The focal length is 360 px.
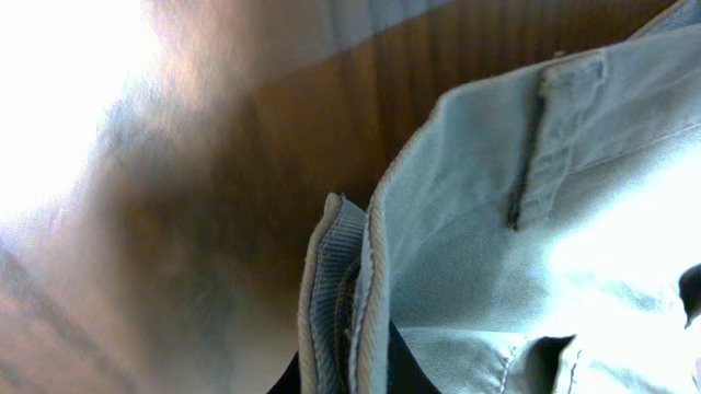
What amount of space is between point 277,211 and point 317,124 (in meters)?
0.02

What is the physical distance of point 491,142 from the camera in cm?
9.2

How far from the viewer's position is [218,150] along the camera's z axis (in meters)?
0.07

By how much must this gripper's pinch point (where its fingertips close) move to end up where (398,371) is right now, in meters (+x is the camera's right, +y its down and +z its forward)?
(0.008, -0.005, -0.036)

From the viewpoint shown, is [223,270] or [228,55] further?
[223,270]

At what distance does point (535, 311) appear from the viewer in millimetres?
121

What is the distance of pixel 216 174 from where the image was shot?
7.6 cm

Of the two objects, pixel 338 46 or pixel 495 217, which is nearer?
pixel 338 46

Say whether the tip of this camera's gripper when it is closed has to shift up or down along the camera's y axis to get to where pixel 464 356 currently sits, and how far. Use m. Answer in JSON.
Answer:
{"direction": "down", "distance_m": 0.019}

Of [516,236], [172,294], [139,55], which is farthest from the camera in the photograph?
[516,236]

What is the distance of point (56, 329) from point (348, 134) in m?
0.08

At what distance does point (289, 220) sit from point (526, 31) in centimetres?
7.7

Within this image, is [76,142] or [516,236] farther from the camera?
[516,236]

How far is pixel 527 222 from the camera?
0.11 metres

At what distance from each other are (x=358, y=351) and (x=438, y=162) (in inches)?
1.89

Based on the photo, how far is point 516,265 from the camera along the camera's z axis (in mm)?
111

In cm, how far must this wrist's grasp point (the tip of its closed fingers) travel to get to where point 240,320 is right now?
3.0

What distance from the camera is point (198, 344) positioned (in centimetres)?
9.5

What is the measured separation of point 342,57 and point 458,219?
54mm

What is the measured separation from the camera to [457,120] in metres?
0.09

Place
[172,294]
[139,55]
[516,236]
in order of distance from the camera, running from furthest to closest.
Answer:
[516,236] > [172,294] > [139,55]

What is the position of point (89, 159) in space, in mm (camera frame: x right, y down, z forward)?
(-49, -7, 65)

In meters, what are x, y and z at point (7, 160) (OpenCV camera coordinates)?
(-0.059, -0.006, 0.060)

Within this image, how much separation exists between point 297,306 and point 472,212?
0.06 meters

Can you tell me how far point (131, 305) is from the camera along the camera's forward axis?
8.2 centimetres

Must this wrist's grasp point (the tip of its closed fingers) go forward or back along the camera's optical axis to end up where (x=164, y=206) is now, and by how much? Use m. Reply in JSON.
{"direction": "back", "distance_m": 0.021}

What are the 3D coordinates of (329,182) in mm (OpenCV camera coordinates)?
(-6, -4, 88)
